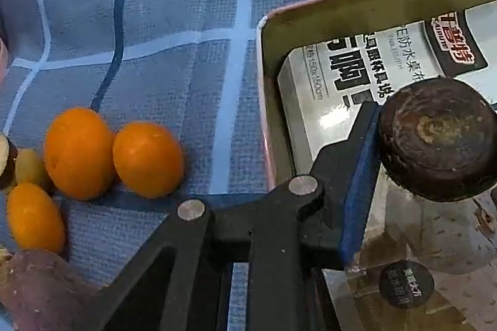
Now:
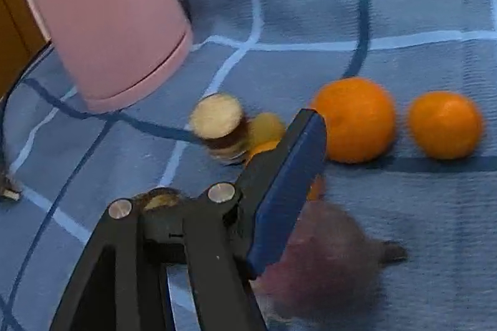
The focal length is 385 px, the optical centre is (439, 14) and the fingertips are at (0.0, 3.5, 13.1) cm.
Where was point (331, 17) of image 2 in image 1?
[95, 26]
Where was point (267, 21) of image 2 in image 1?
[53, 36]
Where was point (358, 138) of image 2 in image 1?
[78, 176]
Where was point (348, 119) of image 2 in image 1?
[64, 159]
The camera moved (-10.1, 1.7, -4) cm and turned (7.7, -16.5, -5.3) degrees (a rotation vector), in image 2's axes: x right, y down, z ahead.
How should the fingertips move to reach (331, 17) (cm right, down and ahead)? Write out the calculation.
In image 1: (95, 26)
Lens distortion: too large to triangulate
Estimated depth ≈ 29.8 cm
Right of the camera ≈ -8.6 cm
Down from the camera ≈ 0.3 cm
Offset = (right, down, depth) - fingertips = (-8.6, 0.3, 29.8) - (0.0, 3.5, 13.1) = (-8.6, -3.2, 16.7) cm
Would closing now pinch that exact spot? no
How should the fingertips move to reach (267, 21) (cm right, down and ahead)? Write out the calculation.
In image 1: (53, 36)
Lens distortion: too large to triangulate
Estimated depth ≈ 31.1 cm
Right of the camera ≈ -14.9 cm
Down from the camera ≈ 0.6 cm
Offset = (right, down, depth) - fingertips = (-14.9, 0.6, 31.1) - (0.0, 3.5, 13.1) = (-14.9, -2.9, 18.0) cm
Would closing now pinch that exact spot? no
